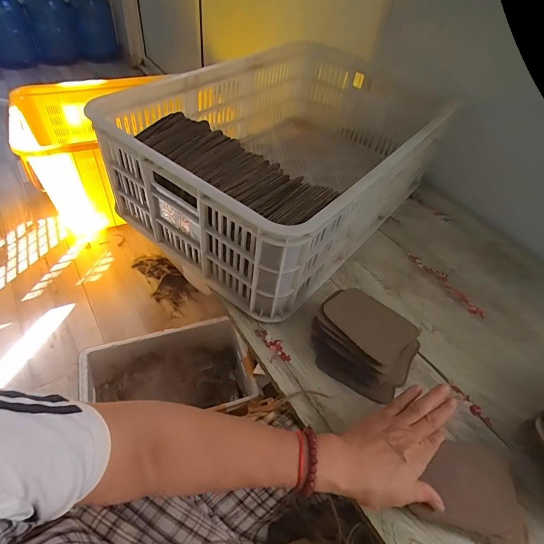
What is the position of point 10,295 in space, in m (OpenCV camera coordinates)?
(-0.959, 0.085, 1.326)

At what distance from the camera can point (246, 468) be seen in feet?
1.106

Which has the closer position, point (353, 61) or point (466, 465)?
point (466, 465)

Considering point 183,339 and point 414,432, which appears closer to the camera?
point 414,432

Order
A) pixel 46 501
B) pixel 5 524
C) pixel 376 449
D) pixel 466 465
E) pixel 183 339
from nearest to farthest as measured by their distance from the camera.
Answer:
pixel 5 524 < pixel 46 501 < pixel 376 449 < pixel 466 465 < pixel 183 339

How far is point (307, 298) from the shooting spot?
60.6cm

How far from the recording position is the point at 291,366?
0.523m

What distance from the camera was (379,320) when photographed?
0.506 metres

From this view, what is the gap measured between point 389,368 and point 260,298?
0.676 feet

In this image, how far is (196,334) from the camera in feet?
3.350

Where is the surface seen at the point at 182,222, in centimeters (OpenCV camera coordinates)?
(-14.2, -7.8, 57.1)

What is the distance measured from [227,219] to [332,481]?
0.320 meters

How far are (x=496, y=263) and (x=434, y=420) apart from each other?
0.456 meters

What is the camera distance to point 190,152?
55.6 centimetres

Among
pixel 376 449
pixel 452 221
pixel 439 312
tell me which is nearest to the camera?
pixel 376 449

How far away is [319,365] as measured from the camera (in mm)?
525

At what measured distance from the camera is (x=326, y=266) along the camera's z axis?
0.645 m

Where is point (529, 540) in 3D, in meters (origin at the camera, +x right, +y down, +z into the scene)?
(0.288, 0.300, 0.404)

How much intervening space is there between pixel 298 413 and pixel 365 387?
0.334 feet

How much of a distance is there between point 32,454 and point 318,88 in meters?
1.067

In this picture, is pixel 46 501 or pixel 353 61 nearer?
pixel 46 501

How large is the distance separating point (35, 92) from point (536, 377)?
2.244m

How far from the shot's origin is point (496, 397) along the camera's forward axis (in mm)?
525
